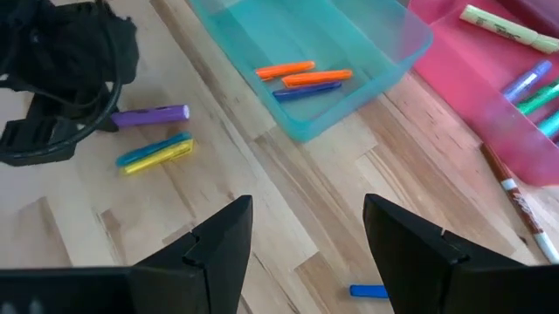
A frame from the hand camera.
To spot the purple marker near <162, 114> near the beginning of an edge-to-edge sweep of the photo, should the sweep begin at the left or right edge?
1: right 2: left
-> 2
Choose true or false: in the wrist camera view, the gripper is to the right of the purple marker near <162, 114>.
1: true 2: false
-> 1
